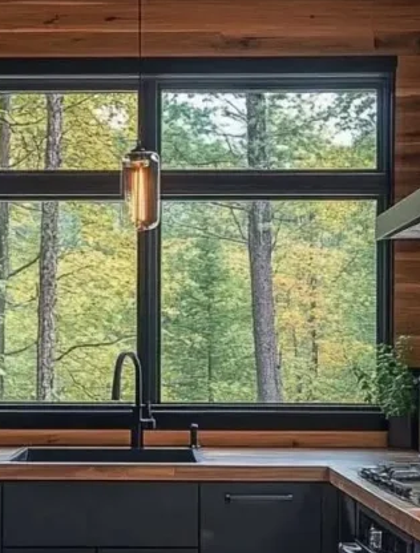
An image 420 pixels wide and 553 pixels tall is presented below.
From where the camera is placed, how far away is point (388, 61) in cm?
445

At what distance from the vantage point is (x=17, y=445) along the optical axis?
4236 millimetres

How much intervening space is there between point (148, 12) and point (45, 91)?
0.51m

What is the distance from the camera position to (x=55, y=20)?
4.36 meters

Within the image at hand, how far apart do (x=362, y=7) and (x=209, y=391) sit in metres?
1.59

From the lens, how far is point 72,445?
13.9 feet

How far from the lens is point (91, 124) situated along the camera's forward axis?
4458mm

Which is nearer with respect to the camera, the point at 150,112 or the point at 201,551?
the point at 201,551

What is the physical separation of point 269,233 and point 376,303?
0.51m

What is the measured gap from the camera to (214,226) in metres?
4.44

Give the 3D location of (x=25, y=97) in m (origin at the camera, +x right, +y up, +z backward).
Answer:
(-0.74, 0.71, -4.47)

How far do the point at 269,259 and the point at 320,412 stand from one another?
632 millimetres

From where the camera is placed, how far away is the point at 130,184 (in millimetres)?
3639

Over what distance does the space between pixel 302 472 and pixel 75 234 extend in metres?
1.43

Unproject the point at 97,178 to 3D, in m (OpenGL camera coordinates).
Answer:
(-0.44, 0.38, -4.41)

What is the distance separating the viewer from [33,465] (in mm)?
3518

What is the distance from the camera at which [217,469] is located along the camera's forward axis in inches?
139

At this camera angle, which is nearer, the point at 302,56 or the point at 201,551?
the point at 201,551

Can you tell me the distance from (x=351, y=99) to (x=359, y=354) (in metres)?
1.01

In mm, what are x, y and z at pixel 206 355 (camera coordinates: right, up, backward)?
(-14, -313, -4390)

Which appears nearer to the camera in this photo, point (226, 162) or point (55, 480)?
point (55, 480)
